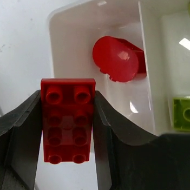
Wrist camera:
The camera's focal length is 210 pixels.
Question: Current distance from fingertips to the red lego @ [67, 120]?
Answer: 2.2 cm.

